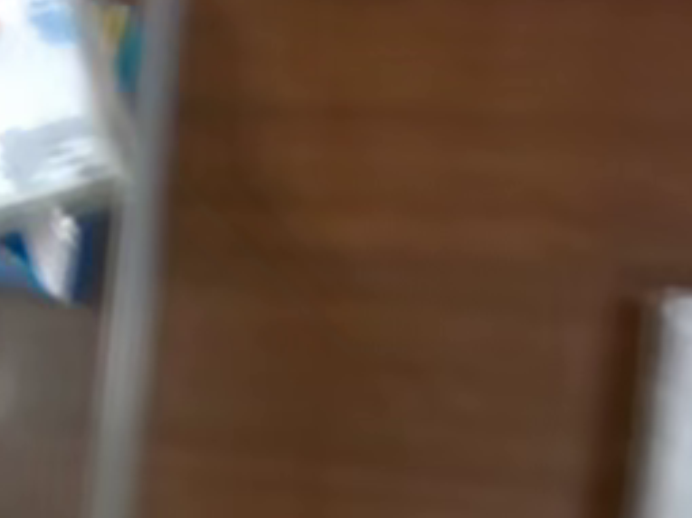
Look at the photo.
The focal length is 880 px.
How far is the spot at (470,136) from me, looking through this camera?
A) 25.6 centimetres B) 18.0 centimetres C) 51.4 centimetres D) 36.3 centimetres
D

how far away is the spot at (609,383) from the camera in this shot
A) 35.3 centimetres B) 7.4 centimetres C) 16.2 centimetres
A

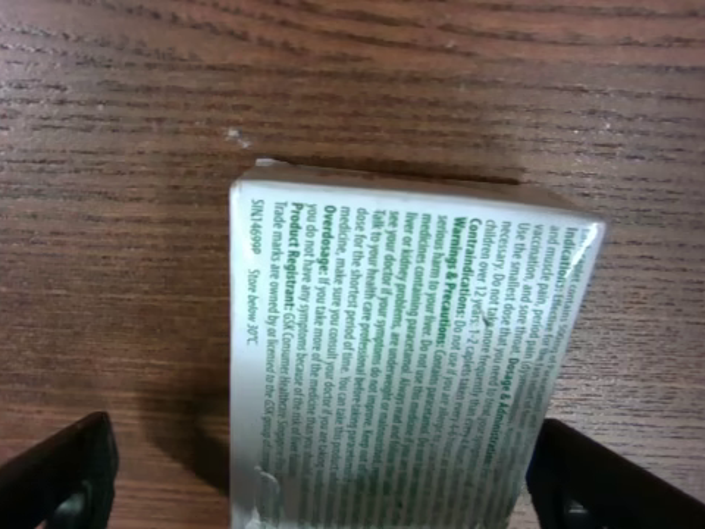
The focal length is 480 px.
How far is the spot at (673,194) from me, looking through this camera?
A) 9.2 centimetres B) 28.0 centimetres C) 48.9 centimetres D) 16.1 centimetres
A

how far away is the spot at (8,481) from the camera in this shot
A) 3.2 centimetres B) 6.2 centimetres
B

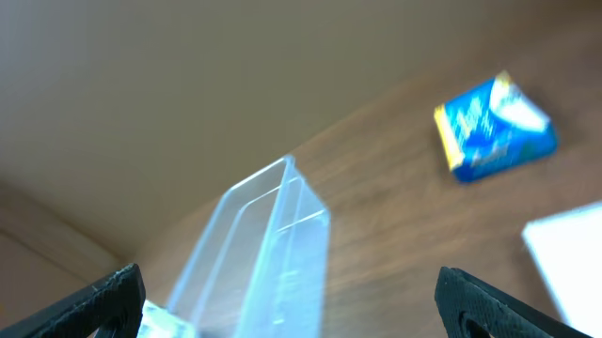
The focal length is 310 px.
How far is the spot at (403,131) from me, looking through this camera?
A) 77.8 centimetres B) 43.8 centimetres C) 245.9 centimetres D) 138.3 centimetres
B

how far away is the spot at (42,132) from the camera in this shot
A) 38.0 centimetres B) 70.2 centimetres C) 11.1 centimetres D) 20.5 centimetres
B

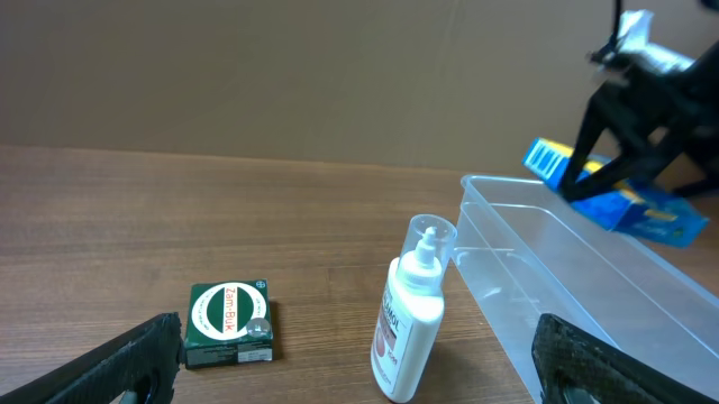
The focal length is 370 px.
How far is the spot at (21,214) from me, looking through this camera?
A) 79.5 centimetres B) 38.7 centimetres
B

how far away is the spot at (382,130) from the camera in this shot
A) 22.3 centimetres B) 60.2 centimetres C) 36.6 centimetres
B

